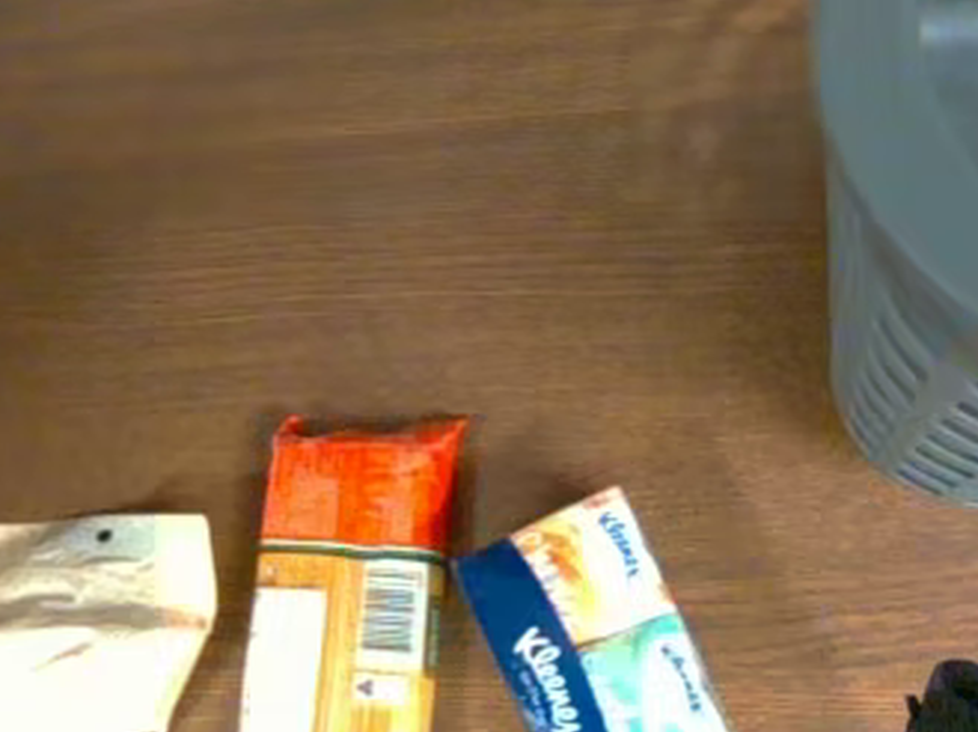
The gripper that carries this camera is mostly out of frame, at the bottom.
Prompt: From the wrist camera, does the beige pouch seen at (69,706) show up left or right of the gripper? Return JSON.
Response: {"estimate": "left"}

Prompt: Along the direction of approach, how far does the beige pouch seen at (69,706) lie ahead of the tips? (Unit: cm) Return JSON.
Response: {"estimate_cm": 23.4}

